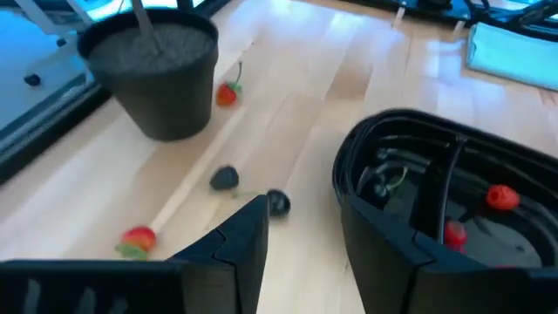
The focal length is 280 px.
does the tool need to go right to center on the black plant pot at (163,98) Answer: no
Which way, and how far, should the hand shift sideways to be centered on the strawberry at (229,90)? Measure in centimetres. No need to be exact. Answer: 7 centimetres left
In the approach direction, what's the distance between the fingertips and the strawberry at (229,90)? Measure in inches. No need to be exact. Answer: 10 inches
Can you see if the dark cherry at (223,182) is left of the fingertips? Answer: yes
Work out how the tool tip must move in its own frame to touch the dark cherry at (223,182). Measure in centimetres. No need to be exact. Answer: 6 centimetres left, 5 centimetres down, 14 centimetres forward
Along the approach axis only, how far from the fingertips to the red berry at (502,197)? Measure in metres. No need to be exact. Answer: 0.14 metres
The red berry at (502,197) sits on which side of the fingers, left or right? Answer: right
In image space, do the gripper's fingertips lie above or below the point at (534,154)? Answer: below
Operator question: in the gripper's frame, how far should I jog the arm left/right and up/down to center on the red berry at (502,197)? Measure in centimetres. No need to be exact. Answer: 20 centimetres right, 7 centimetres down
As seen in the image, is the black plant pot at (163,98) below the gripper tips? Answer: no
